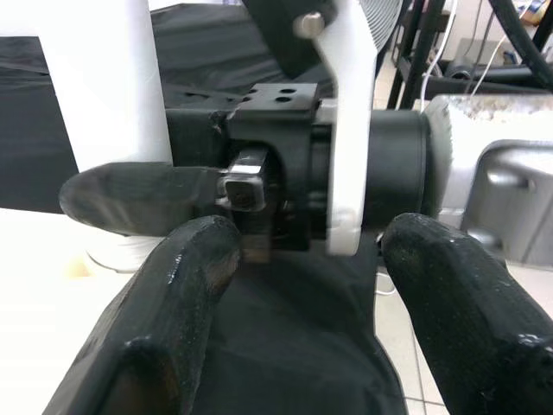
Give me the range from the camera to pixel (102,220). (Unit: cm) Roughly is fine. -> 11 cm
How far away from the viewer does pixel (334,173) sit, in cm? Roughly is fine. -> 11 cm
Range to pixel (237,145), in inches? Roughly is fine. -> 4 in
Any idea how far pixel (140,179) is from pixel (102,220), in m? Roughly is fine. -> 0.02 m
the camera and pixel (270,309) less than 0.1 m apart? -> no
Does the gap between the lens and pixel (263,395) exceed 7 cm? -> yes
